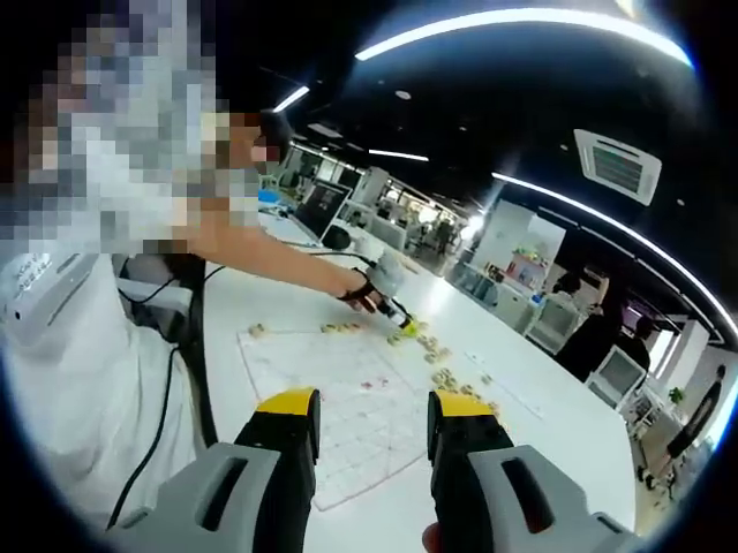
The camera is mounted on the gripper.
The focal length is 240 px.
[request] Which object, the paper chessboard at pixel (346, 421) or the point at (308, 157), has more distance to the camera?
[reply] Looks like the point at (308, 157).
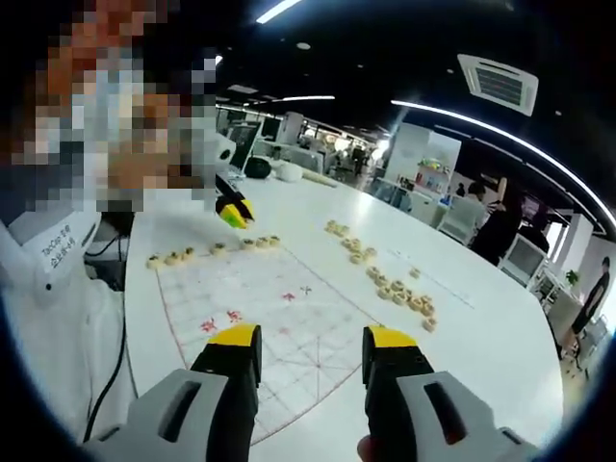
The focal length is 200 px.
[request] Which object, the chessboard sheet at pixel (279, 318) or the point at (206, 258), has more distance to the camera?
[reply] Looks like the point at (206, 258).
